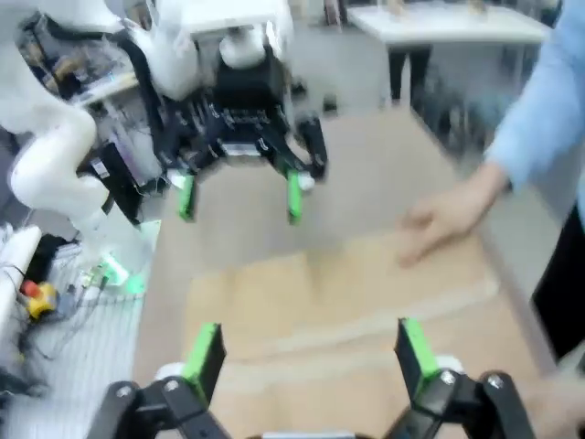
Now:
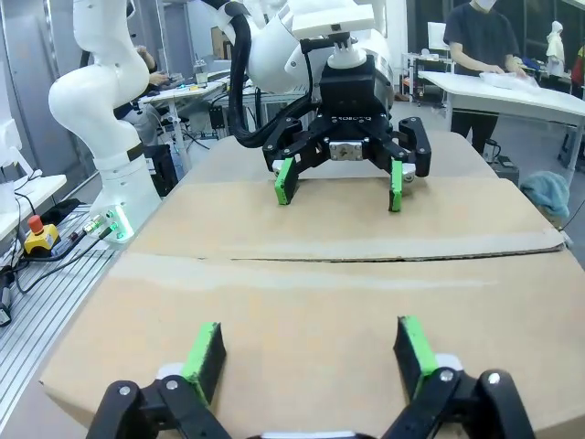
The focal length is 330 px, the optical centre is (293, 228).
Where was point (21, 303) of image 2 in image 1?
[52, 368]
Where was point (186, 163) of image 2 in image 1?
[135, 153]
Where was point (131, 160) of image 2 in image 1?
[107, 213]
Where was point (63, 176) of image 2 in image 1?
[35, 228]
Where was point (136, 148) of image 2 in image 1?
[108, 200]
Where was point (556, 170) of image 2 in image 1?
[498, 83]
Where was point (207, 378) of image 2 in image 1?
on the gripper
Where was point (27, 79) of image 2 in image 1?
out of view
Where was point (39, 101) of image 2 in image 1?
out of view
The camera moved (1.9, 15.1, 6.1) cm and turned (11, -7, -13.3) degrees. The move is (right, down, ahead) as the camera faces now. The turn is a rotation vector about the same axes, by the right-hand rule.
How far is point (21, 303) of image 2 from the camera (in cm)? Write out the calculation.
Same point in image 1: (52, 368)
Lens distortion: too large to triangulate
Depth ≈ 52.3 cm
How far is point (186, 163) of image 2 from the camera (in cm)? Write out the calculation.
Same point in image 1: (135, 153)
Lens distortion: too large to triangulate
Depth ≈ 221.2 cm
